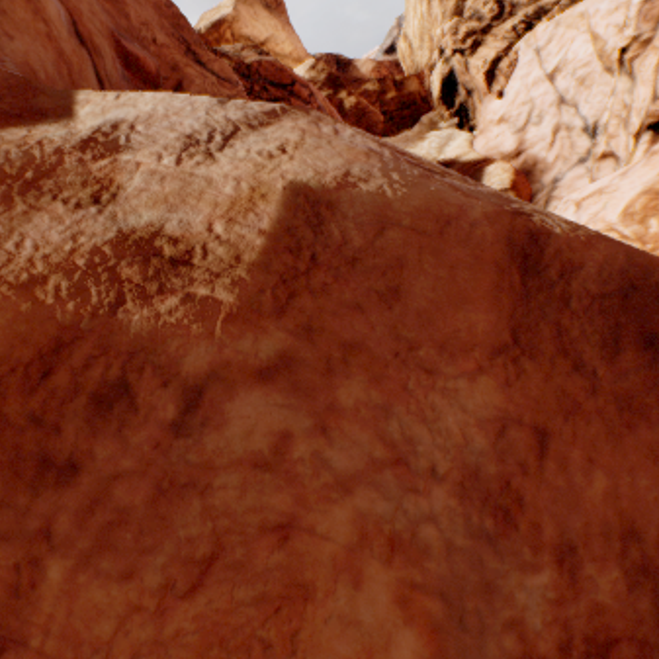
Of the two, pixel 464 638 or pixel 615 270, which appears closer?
pixel 464 638

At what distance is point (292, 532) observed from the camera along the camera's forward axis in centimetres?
197

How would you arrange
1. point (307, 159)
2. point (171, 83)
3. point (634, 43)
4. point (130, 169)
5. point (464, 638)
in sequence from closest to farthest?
point (464, 638) → point (130, 169) → point (307, 159) → point (171, 83) → point (634, 43)

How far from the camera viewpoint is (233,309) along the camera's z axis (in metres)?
2.16

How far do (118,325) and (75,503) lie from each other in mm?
569

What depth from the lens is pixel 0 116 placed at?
106 inches

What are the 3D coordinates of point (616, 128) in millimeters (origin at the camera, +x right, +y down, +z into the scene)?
(11726, -8580, 28165)

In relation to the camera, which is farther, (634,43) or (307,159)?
(634,43)

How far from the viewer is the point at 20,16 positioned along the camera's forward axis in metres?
4.93

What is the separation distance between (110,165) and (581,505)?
229cm

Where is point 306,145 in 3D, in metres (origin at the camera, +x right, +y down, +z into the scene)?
(-0.12, -0.85, 2.85)

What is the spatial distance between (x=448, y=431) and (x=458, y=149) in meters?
46.9

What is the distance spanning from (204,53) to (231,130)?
873cm

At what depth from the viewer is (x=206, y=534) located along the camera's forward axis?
6.24 ft

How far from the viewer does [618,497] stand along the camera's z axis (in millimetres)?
2751

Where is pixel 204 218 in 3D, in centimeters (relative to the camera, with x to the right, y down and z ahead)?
(-50, -44, 240)

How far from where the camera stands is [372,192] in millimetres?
2678

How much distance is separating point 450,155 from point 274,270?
4664cm

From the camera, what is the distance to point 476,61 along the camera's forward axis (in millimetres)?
45595

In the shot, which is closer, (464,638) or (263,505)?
(263,505)

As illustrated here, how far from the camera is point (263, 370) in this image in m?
2.10

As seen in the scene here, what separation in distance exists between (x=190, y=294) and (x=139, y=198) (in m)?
0.56

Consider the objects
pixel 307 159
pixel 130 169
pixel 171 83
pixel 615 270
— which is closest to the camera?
pixel 130 169
